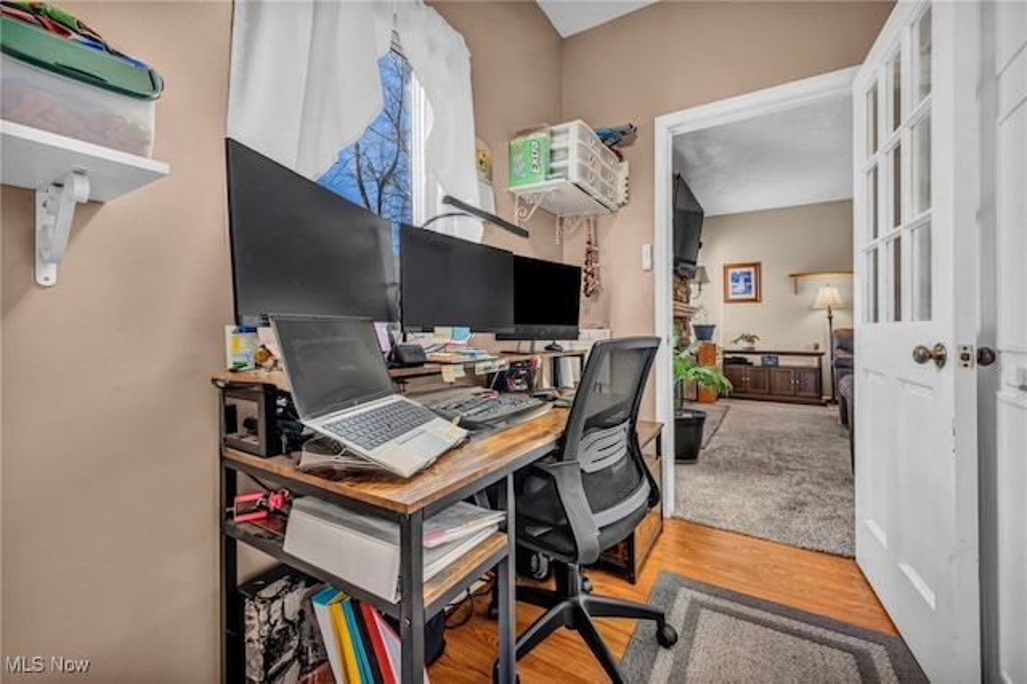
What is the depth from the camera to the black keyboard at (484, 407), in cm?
124.2
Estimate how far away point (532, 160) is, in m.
2.049
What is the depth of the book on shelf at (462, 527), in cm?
89.9
